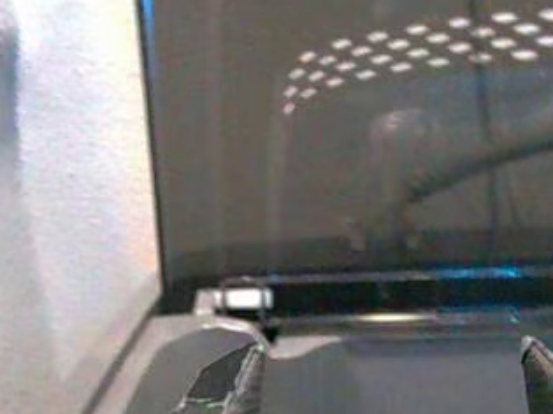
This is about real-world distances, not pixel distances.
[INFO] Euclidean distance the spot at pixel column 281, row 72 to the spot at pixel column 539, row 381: 12.9 inches
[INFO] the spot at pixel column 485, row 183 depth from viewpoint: 16.4 inches
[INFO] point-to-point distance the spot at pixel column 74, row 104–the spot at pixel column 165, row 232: 8.5 inches
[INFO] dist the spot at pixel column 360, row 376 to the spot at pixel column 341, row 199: 4.1 inches
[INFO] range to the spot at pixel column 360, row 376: 16.3 inches
